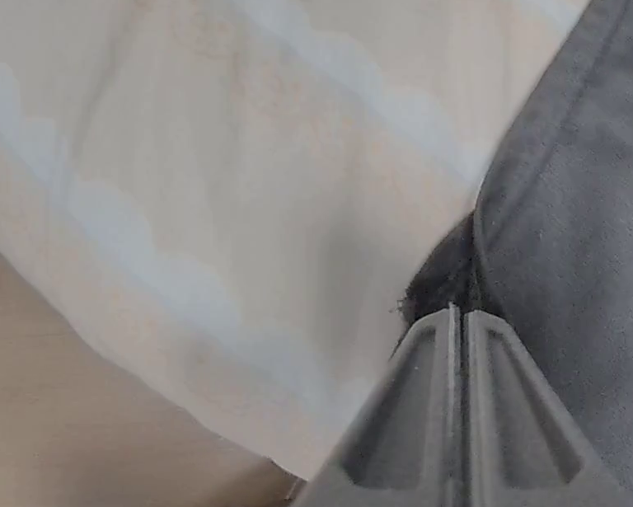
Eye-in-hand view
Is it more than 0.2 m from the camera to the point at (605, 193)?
no
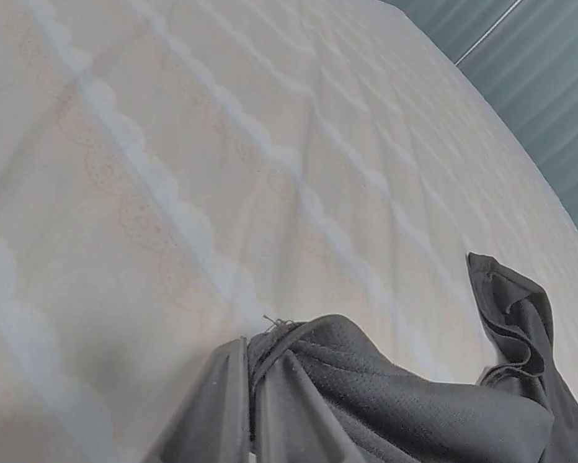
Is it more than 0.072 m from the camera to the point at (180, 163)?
yes
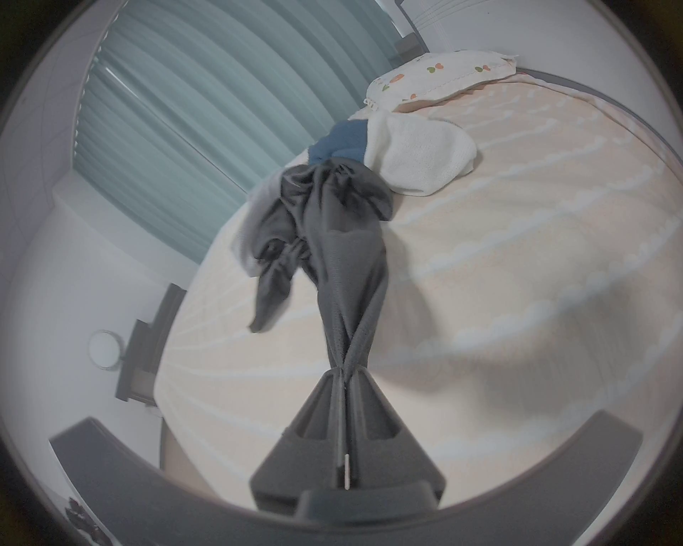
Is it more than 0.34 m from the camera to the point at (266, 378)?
no
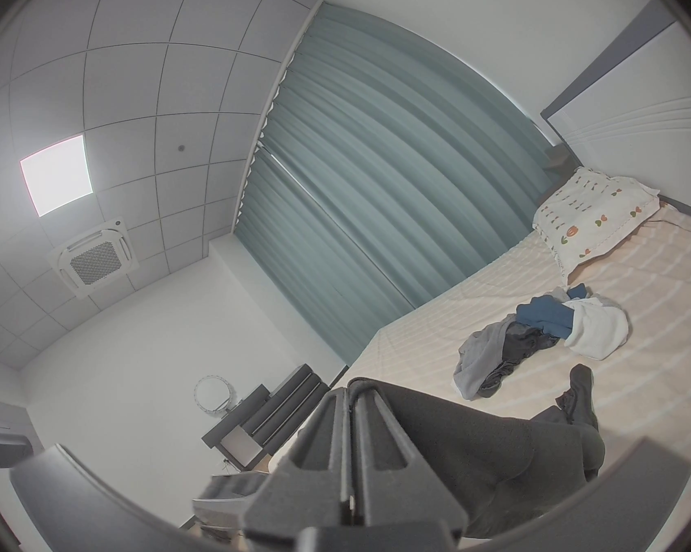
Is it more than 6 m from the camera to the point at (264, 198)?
no
